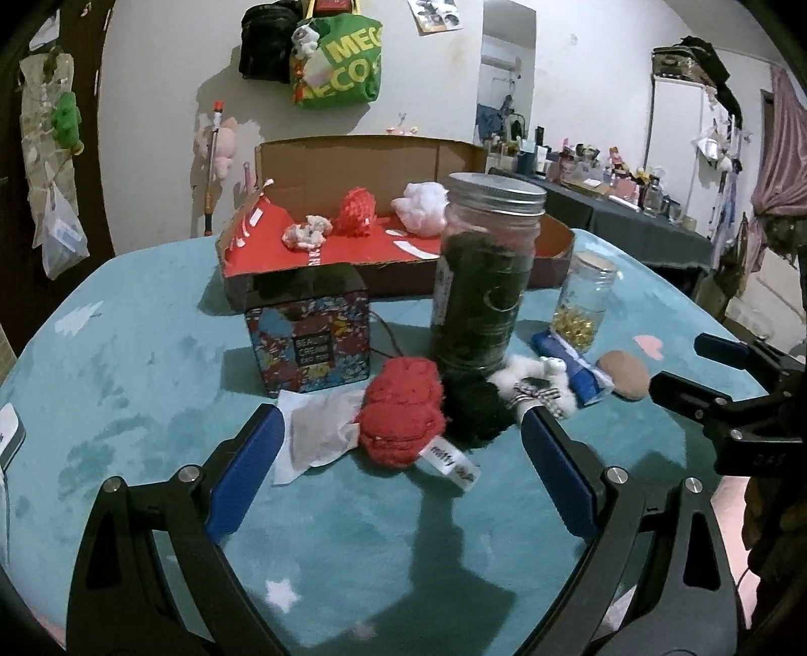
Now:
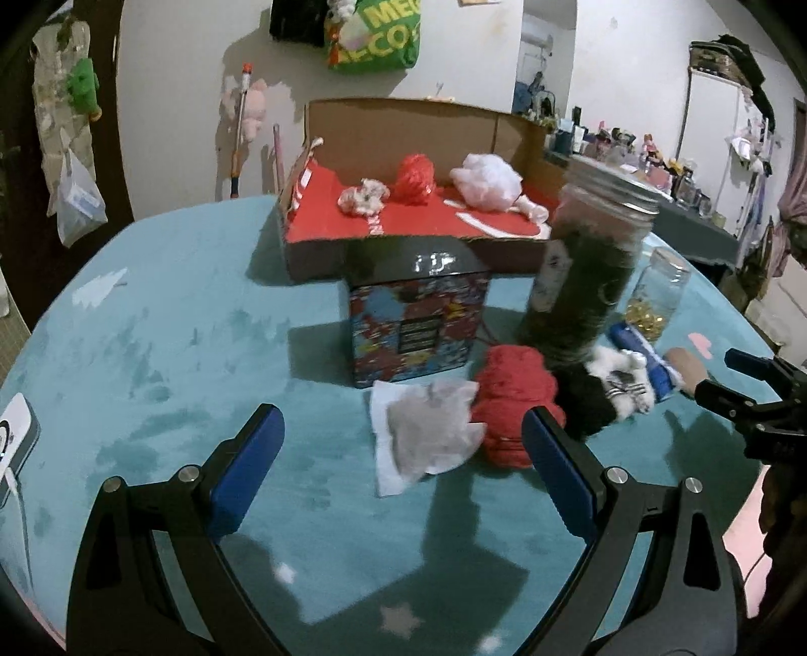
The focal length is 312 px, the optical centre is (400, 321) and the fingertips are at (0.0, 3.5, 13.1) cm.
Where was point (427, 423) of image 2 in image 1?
[312, 424]
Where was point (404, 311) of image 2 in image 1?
[294, 328]
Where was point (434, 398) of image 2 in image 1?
[325, 404]
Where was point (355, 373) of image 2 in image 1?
[266, 384]
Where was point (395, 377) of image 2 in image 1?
[302, 388]
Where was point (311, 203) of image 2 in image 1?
[258, 240]
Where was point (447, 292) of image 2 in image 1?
[328, 311]
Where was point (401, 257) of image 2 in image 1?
[294, 282]
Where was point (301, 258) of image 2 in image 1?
[237, 290]
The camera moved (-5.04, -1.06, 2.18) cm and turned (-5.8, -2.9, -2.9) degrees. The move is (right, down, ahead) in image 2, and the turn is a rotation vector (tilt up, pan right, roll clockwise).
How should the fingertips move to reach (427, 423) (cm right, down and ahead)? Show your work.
Match in image 1: (312, 424)
Lens distortion: too large to triangulate
Depth ≈ 13.4 cm
Right of the camera = (x − centre x) × depth ÷ focal length = (427 − 400) × 13.4 ÷ 312 = 1.2 cm
Down from the camera = (y − centre y) × depth ÷ focal length = (423 − 321) × 13.4 ÷ 312 = 4.4 cm
Offset = (right, down, depth) − fingertips = (1.2, 4.4, 13.4) − (0.0, 3.5, 13.1) = (1.2, 0.9, 0.3) cm
Between the fingers? maybe
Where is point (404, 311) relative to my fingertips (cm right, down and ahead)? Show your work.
Match in image 1: (294, 328)
Lens distortion: small
Without the rotation = (294, 328) rotated by (5.8, 2.9, 2.9) degrees = (312, 292)
Disparity in x = 312 − 404 = -92 px
Pixels from centre = 312 − 400 = -88 px
Depth = (focal length × move right − pixels from centre × move ahead) ÷ disparity = (312 × (-5.04) − (-88) × 2.18) ÷ (-92) = (-1572.48 − (-191.84)) ÷ (-92) = -1380.64 ÷ (-92) = 15.0 cm
Right of the camera = (x − centre x) × depth ÷ focal length = (404 − 400) × 15.0 ÷ 312 = 0.2 cm
Down from the camera = (y − centre y) × depth ÷ focal length = (311 − 321) × 15.0 ÷ 312 = -0.5 cm
Offset = (right, down, depth) − fingertips = (0.2, -0.5, 15.0) − (0.0, 3.5, 13.1) = (0.2, -4.0, 1.9) cm
Between the fingers? no
